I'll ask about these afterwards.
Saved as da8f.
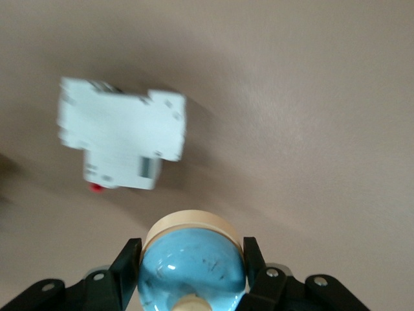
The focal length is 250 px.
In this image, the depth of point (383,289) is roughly 245 mm.
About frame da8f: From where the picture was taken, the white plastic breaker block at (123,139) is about 163 mm away.
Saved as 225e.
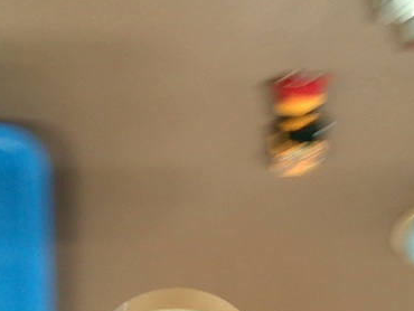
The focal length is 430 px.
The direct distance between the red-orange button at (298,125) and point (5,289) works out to 308 mm.
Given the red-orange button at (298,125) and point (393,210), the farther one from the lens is point (393,210).
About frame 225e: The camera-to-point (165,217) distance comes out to 394 mm.
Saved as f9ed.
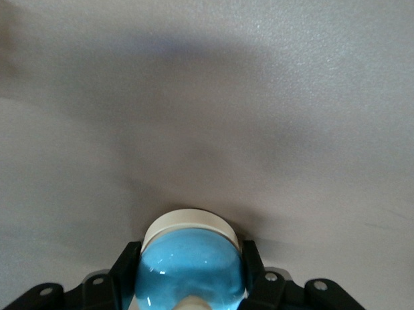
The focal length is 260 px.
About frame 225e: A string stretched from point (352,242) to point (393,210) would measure 49 mm.
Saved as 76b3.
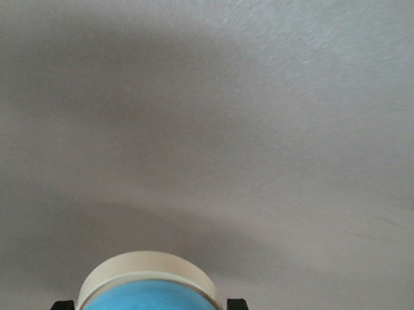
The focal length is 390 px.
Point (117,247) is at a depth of 195 mm.
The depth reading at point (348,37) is 173 mm.
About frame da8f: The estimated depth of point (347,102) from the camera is 197 mm.
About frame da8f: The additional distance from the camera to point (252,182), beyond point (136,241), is 63 mm.
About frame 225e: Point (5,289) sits 399 mm from the camera.
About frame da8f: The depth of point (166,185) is 209 mm.
